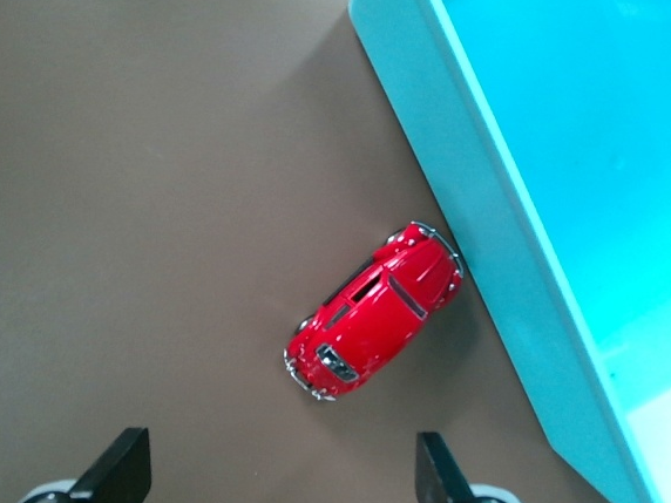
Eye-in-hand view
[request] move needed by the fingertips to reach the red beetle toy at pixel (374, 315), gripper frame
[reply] right by 3.9 centimetres; up by 3.4 centimetres; forward by 5.4 centimetres
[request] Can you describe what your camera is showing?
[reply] A red toy car sits on a brownish-grey surface beside a bright blue bin, with the dark tips of your gripper at the bottom edge.
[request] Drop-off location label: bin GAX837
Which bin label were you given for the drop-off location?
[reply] The drop-off label is bin GAX837.
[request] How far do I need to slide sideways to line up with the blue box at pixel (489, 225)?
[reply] right by 8.3 centimetres
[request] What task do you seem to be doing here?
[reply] Picking up a toy car
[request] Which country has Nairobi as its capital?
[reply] Nairobi is the capital of Kenya.
